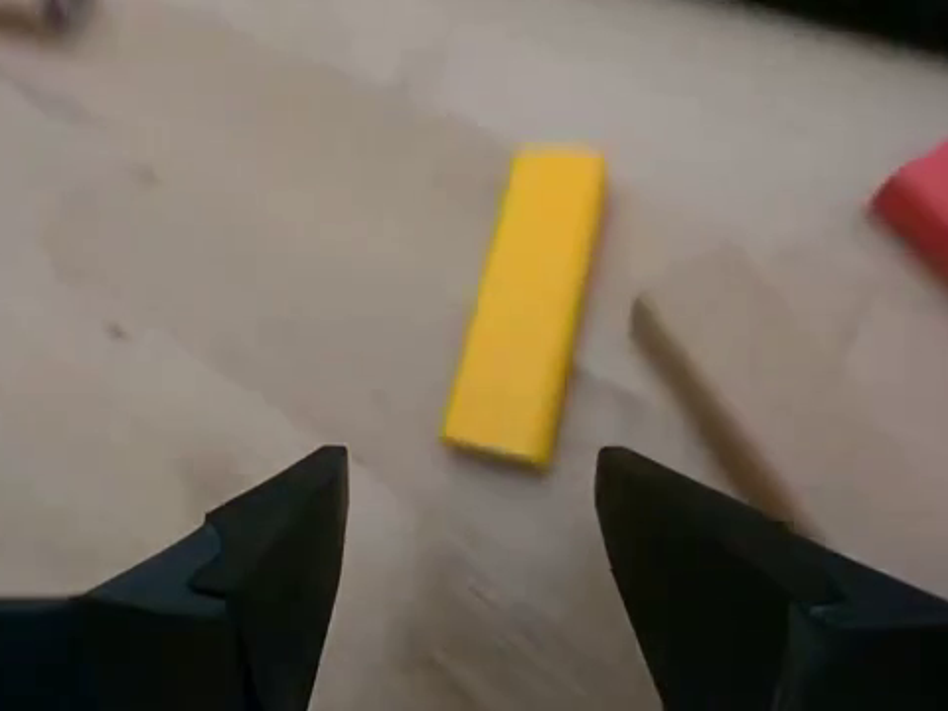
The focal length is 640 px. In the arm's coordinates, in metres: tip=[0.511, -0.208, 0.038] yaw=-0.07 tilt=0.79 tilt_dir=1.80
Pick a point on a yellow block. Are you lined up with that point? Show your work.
Yellow block: at (522, 332)
Going straight down, the gripper lands at: (509, 498)
Error right in the picture ≈ 0.007 m
Error up in the picture ≈ 0.033 m
Picture right, in the arm's axes = (cos(yaw), sin(yaw)) = (cos(-0.07), sin(-0.07)) = (0.998, -0.070)
Picture up, in the arm's axes = (-sin(yaw), cos(yaw)) = (0.070, 0.998)
Move = error right × picture right + error up × picture up = 0.007 × (0.998, -0.070) + 0.033 × (0.070, 0.998) = (0.009, 0.032) m
New position = tip + move = (0.511, -0.208) + (0.009, 0.032) = (0.520, -0.176) m
Distance to move = √(0.009² + 0.032²) = 0.033 m
Lined up (within 0.02 m)? 0.033 ≥ 0.02, so no
